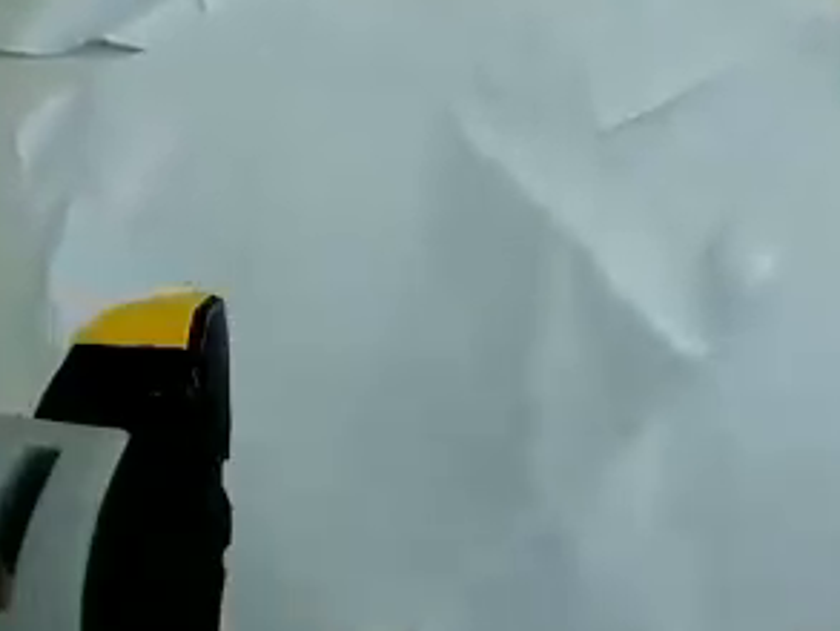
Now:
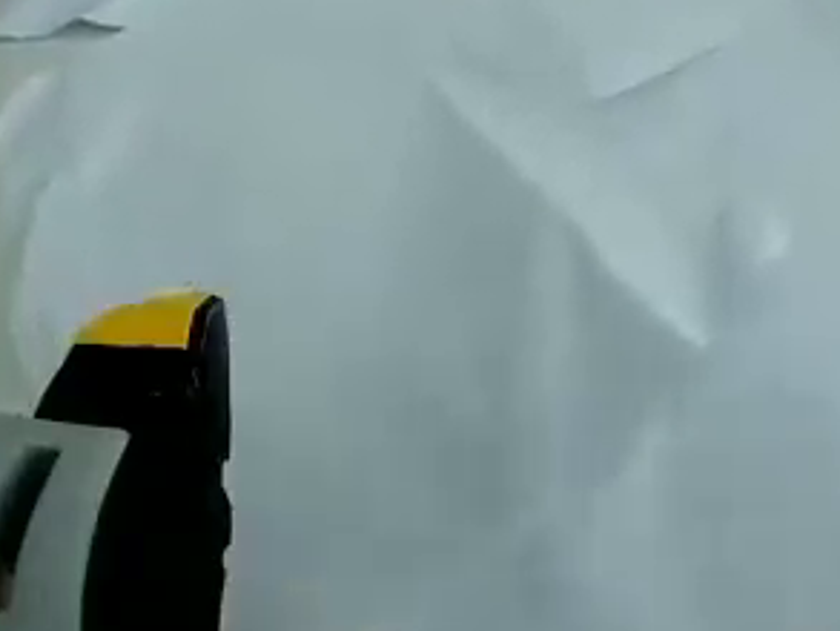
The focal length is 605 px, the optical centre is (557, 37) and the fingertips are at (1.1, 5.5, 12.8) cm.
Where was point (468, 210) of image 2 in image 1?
[474, 231]
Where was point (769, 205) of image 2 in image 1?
[763, 227]
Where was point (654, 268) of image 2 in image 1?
[653, 285]
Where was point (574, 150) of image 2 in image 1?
[579, 175]
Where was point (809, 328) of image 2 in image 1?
[800, 342]
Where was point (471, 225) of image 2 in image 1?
[481, 244]
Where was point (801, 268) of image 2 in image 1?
[792, 285]
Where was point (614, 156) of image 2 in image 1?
[618, 181]
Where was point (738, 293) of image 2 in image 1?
[733, 309]
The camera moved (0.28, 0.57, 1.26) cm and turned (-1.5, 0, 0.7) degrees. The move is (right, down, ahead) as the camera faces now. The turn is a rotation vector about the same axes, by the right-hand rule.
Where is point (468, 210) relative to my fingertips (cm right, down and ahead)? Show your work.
Same point in image 1: (474, 231)
Lens distortion: small
Corrected for the turn = (474, 231) rotated by (1.5, 0, -0.7) degrees = (477, 215)
Shift in x = 477 - 468 = 9 px, too small to triangulate
Estimated depth ~ 17.5 cm
Right of the camera ~ -2.7 cm
Down from the camera ~ 5.2 cm
Offset = (right, down, depth) - fingertips = (-2.7, 5.2, 17.5) - (1.1, 5.5, 12.8) = (-3.8, -0.3, 4.7) cm
If I closed now, would that point be between the fingertips? no
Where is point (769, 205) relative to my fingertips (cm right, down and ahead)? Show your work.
Same point in image 1: (763, 227)
Lens distortion: too large to triangulate
Estimated depth ~ 17.2 cm
Right of the camera ~ 6.5 cm
Down from the camera ~ 5.1 cm
Offset = (right, down, depth) - fingertips = (6.5, 5.1, 17.2) - (1.1, 5.5, 12.8) = (5.4, -0.4, 4.4) cm
If I closed now, would that point be between the fingertips? no
